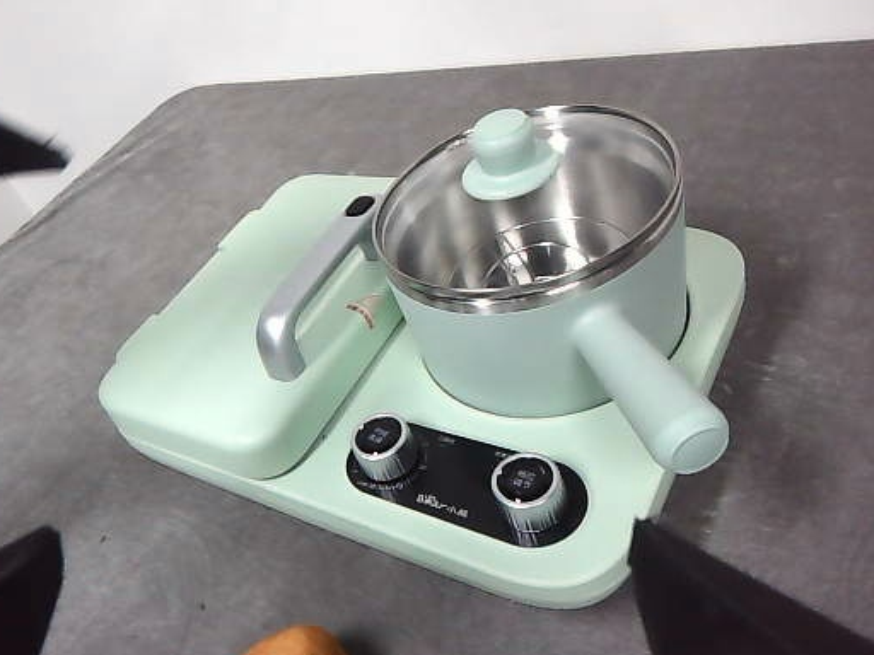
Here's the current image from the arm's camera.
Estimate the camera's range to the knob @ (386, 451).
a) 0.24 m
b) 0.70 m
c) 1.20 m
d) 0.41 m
d) 0.41 m
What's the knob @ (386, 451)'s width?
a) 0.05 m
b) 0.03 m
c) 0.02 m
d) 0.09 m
b) 0.03 m
